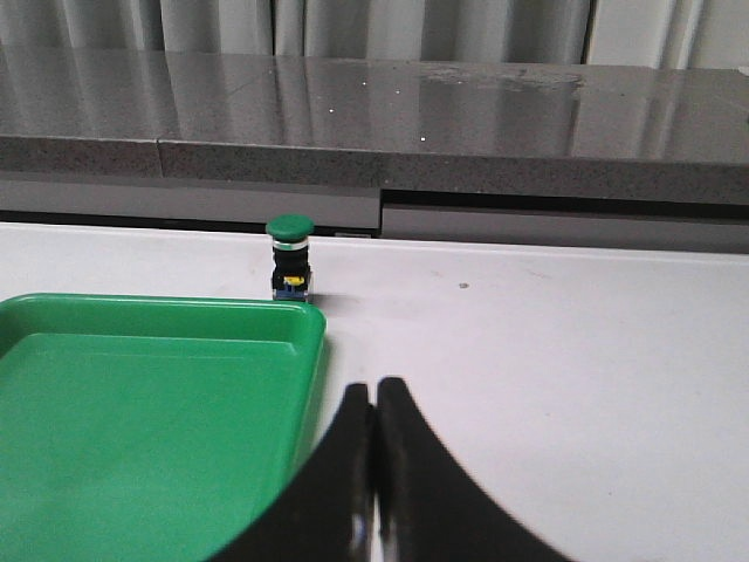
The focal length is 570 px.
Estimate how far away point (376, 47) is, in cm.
116.8
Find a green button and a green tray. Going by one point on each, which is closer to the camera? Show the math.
Green button: pixel (287, 227), depth ≈ 44.7 cm
Green tray: pixel (157, 415), depth ≈ 37.2 cm
Compare the depths: 37.2 < 44.7
Closer: green tray
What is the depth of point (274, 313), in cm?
43.8
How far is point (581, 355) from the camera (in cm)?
43.7
